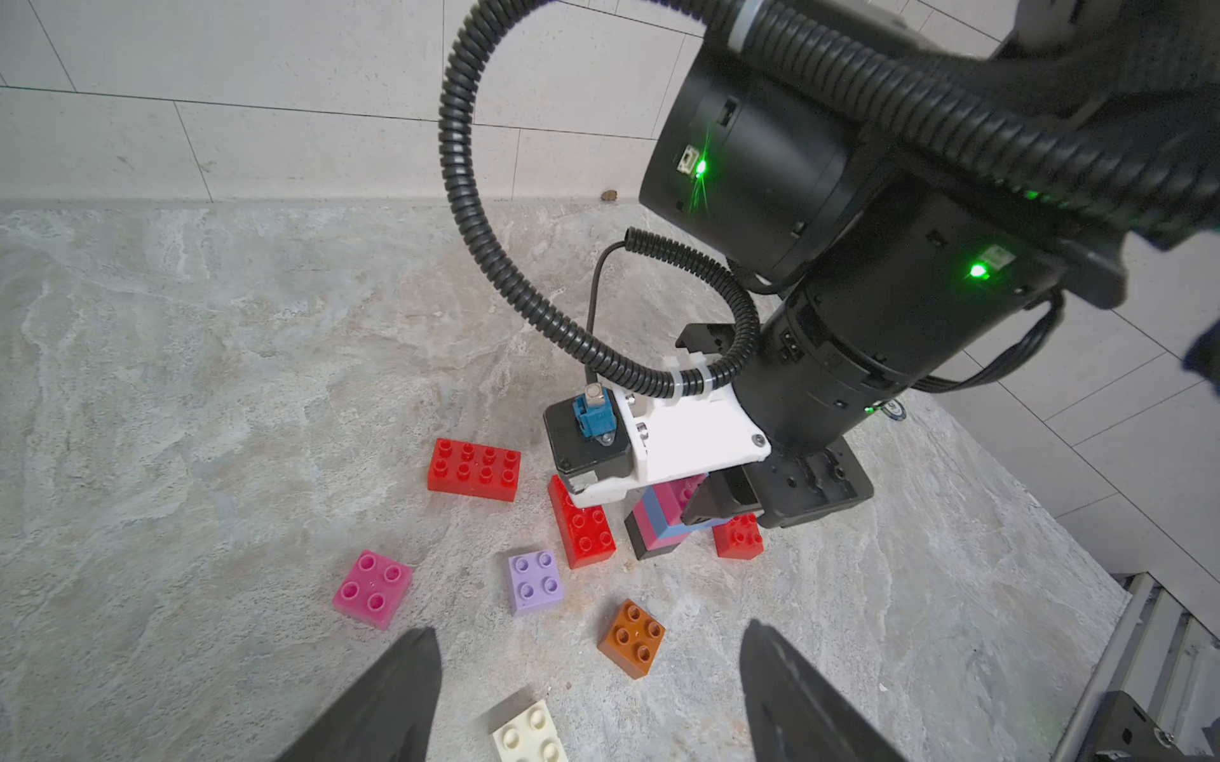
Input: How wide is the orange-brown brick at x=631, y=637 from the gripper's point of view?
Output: Something like 3.2 cm.
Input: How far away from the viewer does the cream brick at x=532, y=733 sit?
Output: It's roughly 22.8 cm from the lens.
